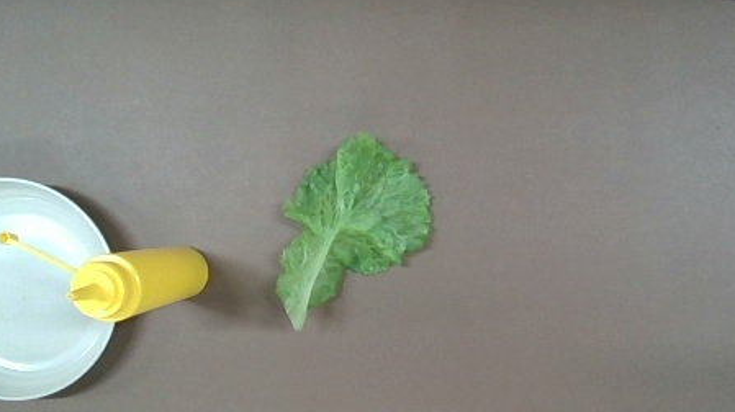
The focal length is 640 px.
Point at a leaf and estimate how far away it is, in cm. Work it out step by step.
Pixel: (362, 211)
Opposite edges: (280, 263), (416, 173)
Size in the image = sqrt((416 - 280)^2 + (263 - 173)^2) = 163 px
Real size ≈ 14.3 cm
Distance = focal length * real size / size in the image = 640 * 14.3 / 163 = 56.1 cm
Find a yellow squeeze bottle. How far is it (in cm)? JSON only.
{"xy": [118, 285], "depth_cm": 42.8}
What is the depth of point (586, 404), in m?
0.567
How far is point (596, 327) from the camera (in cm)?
56.2
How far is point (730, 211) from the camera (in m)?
0.550
